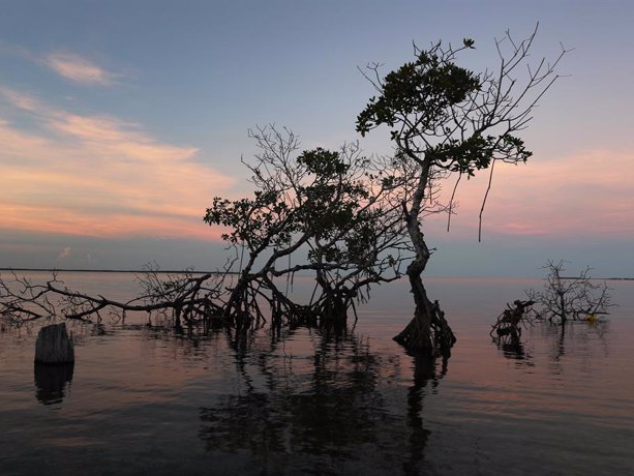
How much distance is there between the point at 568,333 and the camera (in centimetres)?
3148

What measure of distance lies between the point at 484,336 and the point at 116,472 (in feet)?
78.5

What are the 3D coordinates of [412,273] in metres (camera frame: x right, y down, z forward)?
(3.79, 1.43, 20.64)

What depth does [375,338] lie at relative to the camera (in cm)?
2673

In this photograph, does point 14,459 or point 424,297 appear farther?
point 424,297

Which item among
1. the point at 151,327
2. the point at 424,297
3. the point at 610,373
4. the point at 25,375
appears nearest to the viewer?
the point at 25,375

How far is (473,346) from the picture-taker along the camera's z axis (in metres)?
24.2

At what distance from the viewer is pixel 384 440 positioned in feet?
31.4

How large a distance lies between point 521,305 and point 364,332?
870 cm

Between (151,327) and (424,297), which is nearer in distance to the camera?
(424,297)

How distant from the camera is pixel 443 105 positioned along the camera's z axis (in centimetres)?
1890

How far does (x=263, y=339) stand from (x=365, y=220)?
10577 mm

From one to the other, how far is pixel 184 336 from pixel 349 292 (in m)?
11.6

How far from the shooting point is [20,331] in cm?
2585

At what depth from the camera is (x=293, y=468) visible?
8075mm

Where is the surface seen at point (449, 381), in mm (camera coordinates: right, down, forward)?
(3943, 4270, 15434)

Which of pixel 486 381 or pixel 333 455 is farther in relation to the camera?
pixel 486 381

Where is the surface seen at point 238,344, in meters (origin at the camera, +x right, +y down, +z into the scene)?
(-3.58, 4.83, 23.50)

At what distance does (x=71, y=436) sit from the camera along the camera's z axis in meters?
9.39

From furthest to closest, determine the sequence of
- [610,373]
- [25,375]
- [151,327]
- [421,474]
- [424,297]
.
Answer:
[151,327] → [424,297] → [610,373] → [25,375] → [421,474]

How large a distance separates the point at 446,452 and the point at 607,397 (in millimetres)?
7187

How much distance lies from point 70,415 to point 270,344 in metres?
13.6

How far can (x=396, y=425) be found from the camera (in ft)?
34.5
